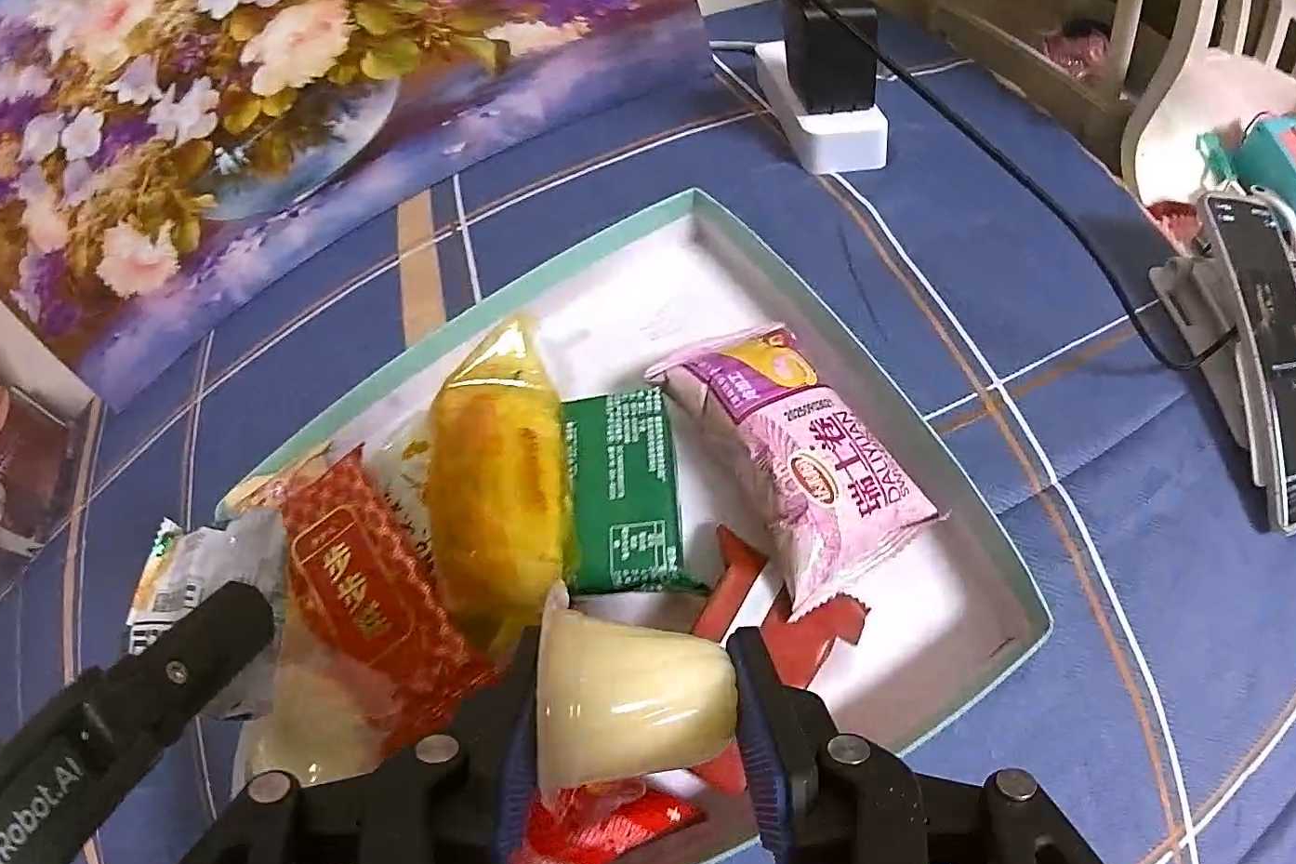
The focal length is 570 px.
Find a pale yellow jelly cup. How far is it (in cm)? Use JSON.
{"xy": [636, 699], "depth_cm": 10.0}
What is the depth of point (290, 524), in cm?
20.3
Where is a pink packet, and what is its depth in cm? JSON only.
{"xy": [818, 467], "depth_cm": 16.5}
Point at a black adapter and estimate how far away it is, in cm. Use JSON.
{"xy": [829, 86], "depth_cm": 22.1}
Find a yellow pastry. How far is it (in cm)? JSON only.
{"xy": [495, 478], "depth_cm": 17.6}
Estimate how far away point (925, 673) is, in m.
0.171
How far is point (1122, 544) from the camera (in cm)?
16.5
